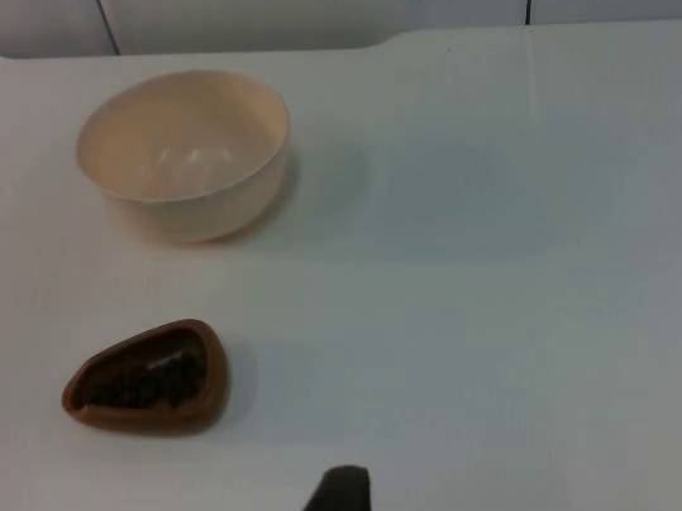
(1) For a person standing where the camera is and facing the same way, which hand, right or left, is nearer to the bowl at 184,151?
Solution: Left.
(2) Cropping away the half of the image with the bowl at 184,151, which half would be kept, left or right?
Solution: Right.
